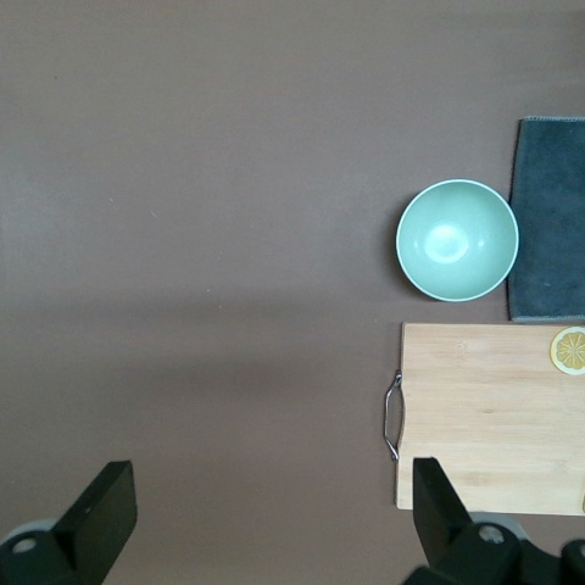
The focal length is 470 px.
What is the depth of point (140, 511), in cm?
61.6
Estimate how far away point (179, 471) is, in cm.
60.8
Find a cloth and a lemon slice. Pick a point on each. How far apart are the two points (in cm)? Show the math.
Cloth: pixel (567, 219), depth ≈ 55.5 cm
Lemon slice: pixel (577, 352), depth ≈ 56.0 cm
Gap in the image plane ≈ 15.9 cm
Depth gap = 56.0 − 55.5 = 0.5 cm
Distance = √(gap in the image plane² + depth gap²) = √(15.9² + 0.5²) = 15.9 cm
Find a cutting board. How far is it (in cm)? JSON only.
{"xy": [497, 413], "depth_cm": 57.4}
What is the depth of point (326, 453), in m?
0.597
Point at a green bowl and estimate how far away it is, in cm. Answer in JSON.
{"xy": [458, 239], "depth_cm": 55.5}
